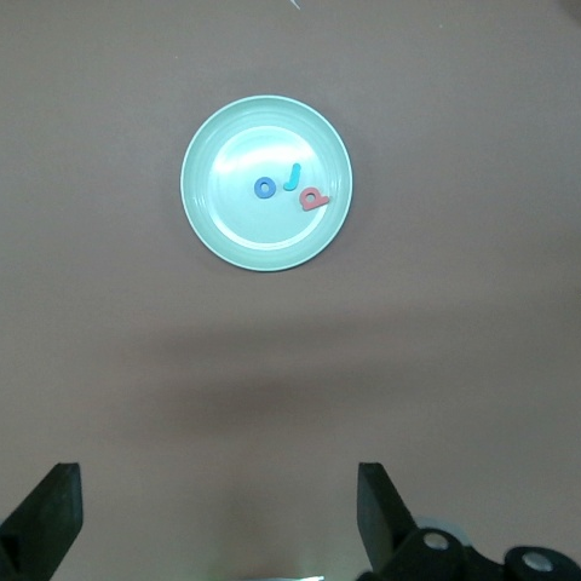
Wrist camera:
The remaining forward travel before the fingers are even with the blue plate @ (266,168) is 0.408 m.
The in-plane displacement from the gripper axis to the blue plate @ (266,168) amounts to 0.029 m to the right and 0.177 m up.
